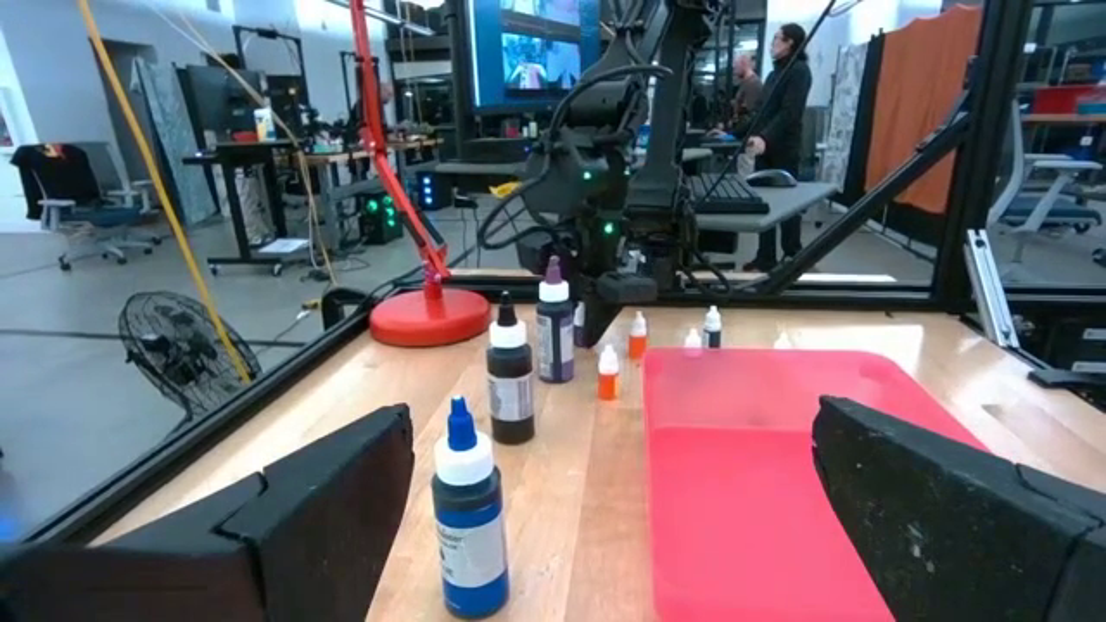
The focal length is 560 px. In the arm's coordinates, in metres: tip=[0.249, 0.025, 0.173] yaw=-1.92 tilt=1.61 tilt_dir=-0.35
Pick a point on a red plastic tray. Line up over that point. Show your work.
Red plastic tray: pixel (754, 555)
Going straight down, the gripper lands: below the image
Error right in the image ≈ 0.101 m
Error up in the image ≈ 0.175 m
Image right, in the arm's axes = (cos(yaw), sin(yaw)) = (cos(-1.92), sin(-1.92)) = (-0.342, -0.940)
Image up, in the arm's axes = (-sin(yaw), cos(yaw)) = (0.940, -0.342)
Move = error right × image right + error up × image up = 0.101 × (-0.342, -0.940) + 0.175 × (0.940, -0.342) = (0.130, -0.155) m
Target = tip + move = (0.249, 0.025) + (0.130, -0.155) = (0.379, -0.130) m
Distance to move = √(0.130² + (-0.155)²) = 0.202 m
Lined up before moving (within 0.02 m)? 0.202 ≥ 0.02, so no
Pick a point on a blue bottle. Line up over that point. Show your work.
Blue bottle: pixel (467, 489)
Going straight down, the gripper lands: below the image
Error right in the image ≈ -0.056 m
Error up in the image ≈ 0.130 m
Image right, in the arm's axes = (cos(yaw), sin(yaw)) = (cos(-1.92), sin(-1.92)) = (-0.342, -0.940)
Image up, in the arm's axes = (-sin(yaw), cos(yaw)) = (0.940, -0.342)
Move = error right × image right + error up × image up = -0.056 × (-0.342, -0.940) + 0.130 × (0.940, -0.342) = (0.141, 0.008) m
Target = tip + move = (0.249, 0.025) + (0.141, 0.008) = (0.390, 0.033) m
Distance to move = √(0.141² + 0.008²) = 0.141 m
Lined up before moving (within 0.02 m)? 0.141 ≥ 0.02, so no
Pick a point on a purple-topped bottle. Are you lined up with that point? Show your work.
Purple-topped bottle: pixel (555, 304)
Going straight down, the gripper lands: below the image
Error right in the image ≈ -0.016 m
Error up in the image ≈ 0.395 m
Image right, in the arm's axes = (cos(yaw), sin(yaw)) = (cos(-1.92), sin(-1.92)) = (-0.342, -0.940)
Image up, in the arm's axes = (-sin(yaw), cos(yaw)) = (0.940, -0.342)
Move = error right × image right + error up × image up = -0.016 × (-0.342, -0.940) + 0.395 × (0.940, -0.342) = (0.377, -0.120) m
Target = tip + move = (0.249, 0.025) + (0.377, -0.120) = (0.626, -0.095) m
Distance to move = √(0.377² + (-0.120)²) = 0.396 m
Lined up (within 0.02 m)? 0.396 ≥ 0.02, so no
